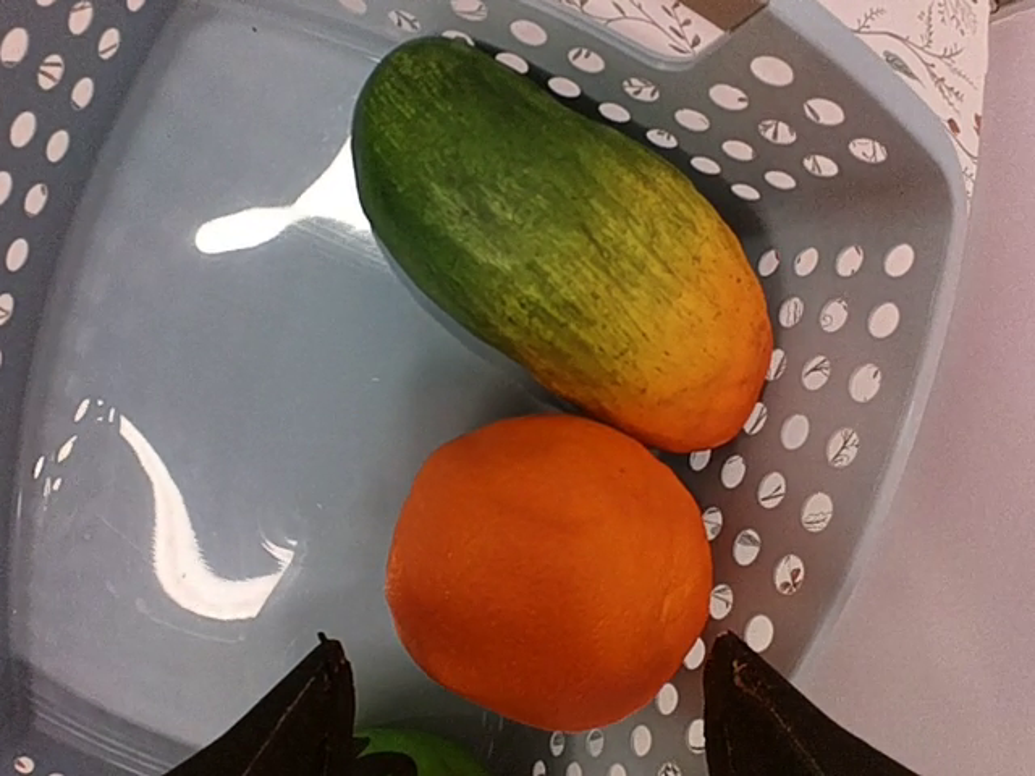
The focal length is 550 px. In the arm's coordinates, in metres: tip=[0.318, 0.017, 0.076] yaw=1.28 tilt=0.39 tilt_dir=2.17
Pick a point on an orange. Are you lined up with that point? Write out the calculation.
Orange: pixel (550, 565)
Where the gripper would land: (527, 665)
Offset right in the picture ≈ 0.004 m
Offset up in the picture ≈ 0.020 m
Picture right, in the arm's axes = (cos(yaw), sin(yaw)) = (cos(1.28), sin(1.28)) = (0.287, 0.958)
Picture up, in the arm's axes = (-sin(yaw), cos(yaw)) = (-0.958, 0.287)
Move = offset right × picture right + offset up × picture up = 0.004 × (0.287, 0.958) + 0.020 × (-0.958, 0.287) = (-0.018, 0.010) m
Target = tip + move = (0.318, 0.017) + (-0.018, 0.010) = (0.300, 0.027) m
Distance to move = √((-0.018)² + 0.010²) = 0.021 m
Lined up (within 0.02 m)? 0.021 ≥ 0.02, so no
